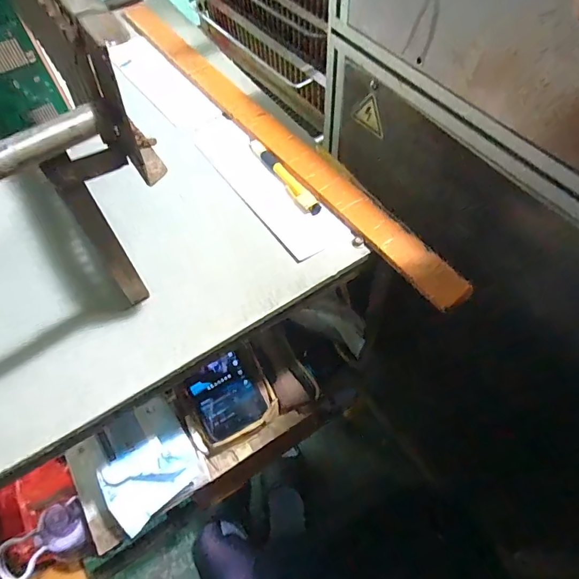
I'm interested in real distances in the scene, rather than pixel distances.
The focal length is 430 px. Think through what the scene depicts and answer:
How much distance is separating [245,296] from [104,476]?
251 mm

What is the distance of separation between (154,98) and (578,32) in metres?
0.435

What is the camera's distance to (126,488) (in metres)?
0.457

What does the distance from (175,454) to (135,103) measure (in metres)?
0.414

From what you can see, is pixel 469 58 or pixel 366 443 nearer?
pixel 469 58

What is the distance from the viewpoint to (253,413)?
20.58 inches

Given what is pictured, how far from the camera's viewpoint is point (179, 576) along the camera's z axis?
93.4 cm

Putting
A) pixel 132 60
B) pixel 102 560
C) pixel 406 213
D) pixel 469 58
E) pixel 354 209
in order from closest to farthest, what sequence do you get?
pixel 469 58 → pixel 354 209 → pixel 406 213 → pixel 132 60 → pixel 102 560

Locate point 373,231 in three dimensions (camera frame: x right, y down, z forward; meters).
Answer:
(0.075, -0.052, 0.381)

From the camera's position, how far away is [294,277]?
0.371m

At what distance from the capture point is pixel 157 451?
46.4cm

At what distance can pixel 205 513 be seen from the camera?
3.197 ft

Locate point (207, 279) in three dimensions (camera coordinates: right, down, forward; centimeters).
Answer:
(-7.3, -0.9, 37.8)

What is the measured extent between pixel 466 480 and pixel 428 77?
0.467m

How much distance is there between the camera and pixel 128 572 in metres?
0.969

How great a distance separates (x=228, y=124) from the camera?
48.8 centimetres

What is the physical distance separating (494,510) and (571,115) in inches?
17.85

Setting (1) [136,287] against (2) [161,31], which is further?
(2) [161,31]

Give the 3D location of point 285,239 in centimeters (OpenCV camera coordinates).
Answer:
(-0.4, -4.6, 39.2)

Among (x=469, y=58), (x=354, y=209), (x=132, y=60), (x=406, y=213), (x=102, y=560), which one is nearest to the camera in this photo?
(x=469, y=58)

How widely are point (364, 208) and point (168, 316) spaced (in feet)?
0.656

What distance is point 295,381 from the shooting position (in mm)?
553
